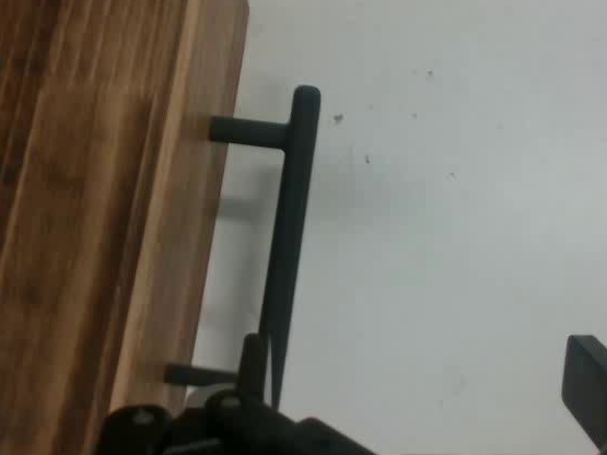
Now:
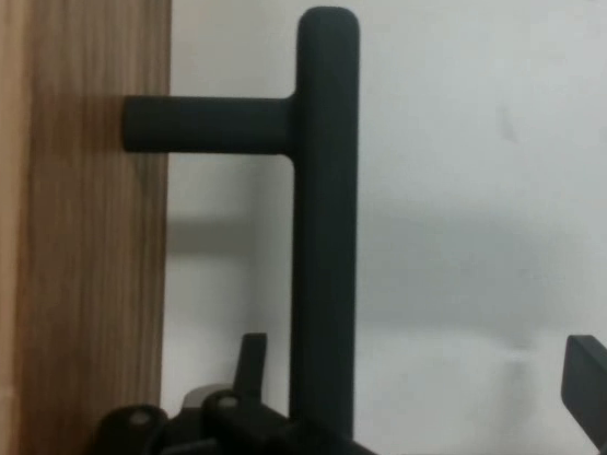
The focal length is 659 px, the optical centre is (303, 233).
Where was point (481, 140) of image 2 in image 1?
[606, 191]
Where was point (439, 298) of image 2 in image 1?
[577, 279]
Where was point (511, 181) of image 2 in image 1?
out of view
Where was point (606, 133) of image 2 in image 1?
out of view
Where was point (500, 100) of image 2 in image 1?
out of view
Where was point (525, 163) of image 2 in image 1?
out of view
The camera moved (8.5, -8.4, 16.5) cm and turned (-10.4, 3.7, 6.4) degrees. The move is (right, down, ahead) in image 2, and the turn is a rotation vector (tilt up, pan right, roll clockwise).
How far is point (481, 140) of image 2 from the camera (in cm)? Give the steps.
Same point in image 1: (606, 191)
Lens distortion: small
Corrected for the turn = (606, 191) rotated by (10.4, -3.7, -6.4) degrees = (552, 39)
Parallax in y = 39 − 140 = -101 px
Pixels from centre = 39 − 233 = -194 px
Depth = (focal length × move down − pixels from centre × move ahead) / parallax = (659 × (-8.4) − (-194) × 16.5) / (-101) = (-5535.6 − (-3201)) / (-101) = -2334.6 / (-101) = 23.1 cm
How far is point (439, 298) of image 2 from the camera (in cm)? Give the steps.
Same point in image 1: (577, 279)
Lens distortion: small
Corrected for the turn = (577, 279) rotated by (10.4, -3.7, -6.4) degrees = (527, 131)
Parallax in y = 131 − 298 = -167 px
Pixels from centre = 131 − 233 = -102 px
Depth = (focal length × move down − pixels from centre × move ahead) / parallax = (659 × (-8.4) − (-102) × 16.5) / (-167) = (-5535.6 − (-1683)) / (-167) = -3852.6 / (-167) = 23.1 cm
